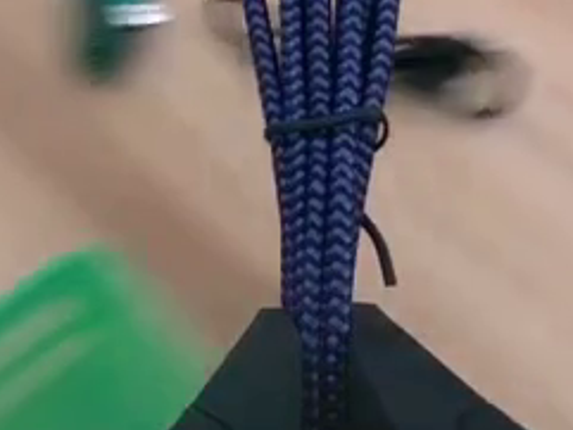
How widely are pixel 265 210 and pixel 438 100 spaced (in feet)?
0.283

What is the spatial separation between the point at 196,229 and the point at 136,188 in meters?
0.028

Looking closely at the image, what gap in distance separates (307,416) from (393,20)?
5.3 centimetres

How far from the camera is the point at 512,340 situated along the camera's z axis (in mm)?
274

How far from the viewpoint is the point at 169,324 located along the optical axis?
268 millimetres

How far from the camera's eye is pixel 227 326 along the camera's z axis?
269 mm

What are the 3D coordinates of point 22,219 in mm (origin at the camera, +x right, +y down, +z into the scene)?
(-98, 2, 281)

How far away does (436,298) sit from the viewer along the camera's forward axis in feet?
0.915

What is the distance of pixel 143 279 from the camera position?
0.900 ft

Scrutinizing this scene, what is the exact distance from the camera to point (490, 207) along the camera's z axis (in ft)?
0.972

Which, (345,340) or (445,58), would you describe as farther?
(445,58)

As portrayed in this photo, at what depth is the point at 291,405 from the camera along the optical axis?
0.075 meters

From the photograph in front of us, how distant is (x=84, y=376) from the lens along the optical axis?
0.252 m

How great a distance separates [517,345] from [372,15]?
0.645 ft

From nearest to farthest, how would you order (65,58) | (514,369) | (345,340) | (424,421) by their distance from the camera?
(424,421) → (345,340) → (514,369) → (65,58)

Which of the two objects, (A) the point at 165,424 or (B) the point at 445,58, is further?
(B) the point at 445,58

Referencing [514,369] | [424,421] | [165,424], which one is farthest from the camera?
[514,369]

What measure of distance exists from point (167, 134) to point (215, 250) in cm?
5.3

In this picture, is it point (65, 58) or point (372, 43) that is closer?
point (372, 43)

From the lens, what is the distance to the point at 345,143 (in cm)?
10.0

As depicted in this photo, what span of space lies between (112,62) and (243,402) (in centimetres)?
25.8

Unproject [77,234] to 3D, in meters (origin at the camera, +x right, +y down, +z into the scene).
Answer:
(-0.077, 0.007, 0.280)

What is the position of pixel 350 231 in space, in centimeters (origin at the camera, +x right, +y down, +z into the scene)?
(0.8, 0.2, 10.0)
